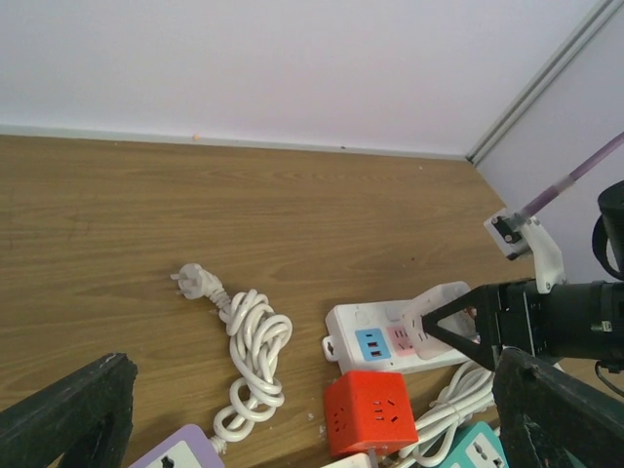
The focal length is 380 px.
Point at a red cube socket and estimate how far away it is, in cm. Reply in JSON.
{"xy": [369, 414], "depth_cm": 31.7}
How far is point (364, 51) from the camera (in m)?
0.56
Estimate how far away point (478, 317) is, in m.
0.30
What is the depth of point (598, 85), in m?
0.68
